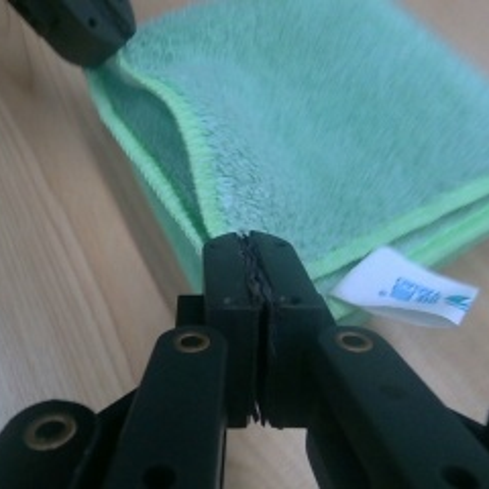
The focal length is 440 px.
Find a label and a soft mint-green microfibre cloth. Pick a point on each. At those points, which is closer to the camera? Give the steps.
Label: at (390, 286), depth ~ 12.2 cm
Soft mint-green microfibre cloth: at (308, 127), depth ~ 17.1 cm
Compare the depths: 12.2 < 17.1
Answer: label
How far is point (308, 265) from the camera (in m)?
0.126
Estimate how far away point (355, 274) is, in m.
0.127
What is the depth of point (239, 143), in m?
0.163
